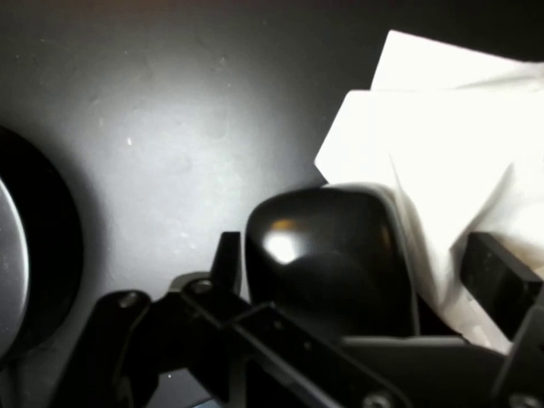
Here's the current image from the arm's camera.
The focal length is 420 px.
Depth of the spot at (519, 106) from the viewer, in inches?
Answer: around 5 inches
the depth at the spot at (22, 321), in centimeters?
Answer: around 17 centimeters
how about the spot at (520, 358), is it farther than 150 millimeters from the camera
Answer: no
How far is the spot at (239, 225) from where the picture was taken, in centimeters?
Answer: around 18 centimeters
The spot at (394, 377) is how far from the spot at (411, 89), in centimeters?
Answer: around 11 centimeters
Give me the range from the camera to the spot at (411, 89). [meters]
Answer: around 0.16 meters
